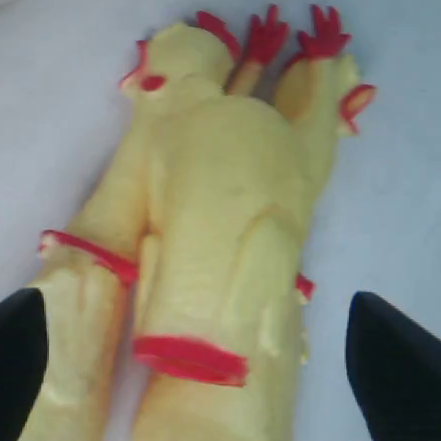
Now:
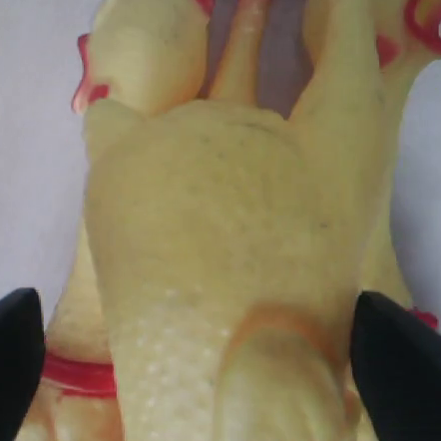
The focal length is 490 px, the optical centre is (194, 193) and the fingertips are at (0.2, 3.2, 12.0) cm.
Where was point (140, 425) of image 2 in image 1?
[182, 260]
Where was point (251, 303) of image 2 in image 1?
[270, 201]
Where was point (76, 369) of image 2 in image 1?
[103, 251]
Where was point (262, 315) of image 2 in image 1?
[274, 209]
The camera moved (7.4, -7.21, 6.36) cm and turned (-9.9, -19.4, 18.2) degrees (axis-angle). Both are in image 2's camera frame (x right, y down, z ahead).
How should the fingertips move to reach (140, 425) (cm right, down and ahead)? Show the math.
Same point in image 1: (182, 260)
Lens distortion: small
Corrected for the turn = (182, 260) rotated by (9.9, 19.4, -18.2) degrees = (359, 150)
Parallax in y = 150 − 425 = -275 px
Pixels from centre = 150 − 193 = -43 px
Depth = (focal length × move down − pixels from centre × move ahead) / parallax = (490 × (-7.21) − (-43) × 6.36) / (-275) = (-3532.9 − (-273.48)) / (-275) = -3259.42 / (-275) = 11.9 cm
Right of the camera = (x − centre x) × depth / focal length = (140 − 194) × 11.9 / 490 = -1.3 cm
Down from the camera = (y − centre y) × depth / focal length = (425 − 193) × 11.9 / 490 = 5.6 cm
From the fingertips = (right, down, depth) − fingertips = (-1.3, 5.6, 11.9) − (0.2, 3.2, 12.0) = (-1.5, 2.4, -0.1) cm
Between the fingers? no
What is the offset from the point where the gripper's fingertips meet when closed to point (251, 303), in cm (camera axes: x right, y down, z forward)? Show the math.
Same point in image 1: (270, 201)
Lens distortion: small
Corrected for the turn = (270, 201) rotated by (9.9, 19.4, -18.2) degrees = (441, 55)
Parallax in y = 55 − 303 = -248 px
Pixels from centre = 55 − 193 = -138 px
Depth = (focal length × move down − pixels from centre × move ahead) / parallax = (490 × (-7.21) − (-138) × 6.36) / (-248) = (-3532.9 − (-877.68)) / (-248) = -2655.22 / (-248) = 10.7 cm
Right of the camera = (x − centre x) × depth / focal length = (251 − 194) × 10.7 / 490 = 1.2 cm
Down from the camera = (y − centre y) × depth / focal length = (303 − 193) × 10.7 / 490 = 2.4 cm
From the fingertips = (right, down, depth) − fingertips = (1.2, 2.4, 10.7) − (0.2, 3.2, 12.0) = (1.0, -0.8, -1.3) cm
Between the fingers? maybe
